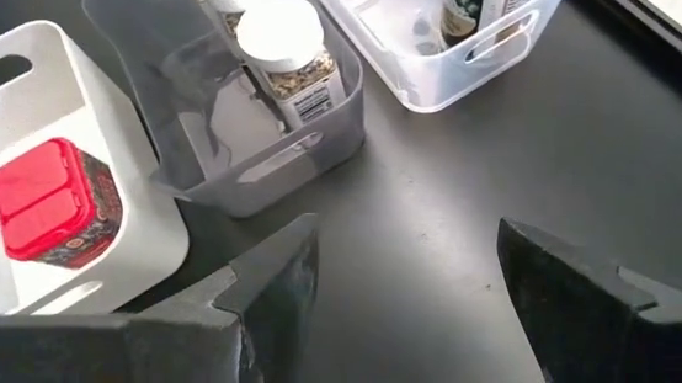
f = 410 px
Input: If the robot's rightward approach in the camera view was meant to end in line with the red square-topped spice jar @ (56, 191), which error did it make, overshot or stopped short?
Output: Overshot.
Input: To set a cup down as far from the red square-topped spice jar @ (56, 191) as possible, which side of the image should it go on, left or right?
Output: Right.
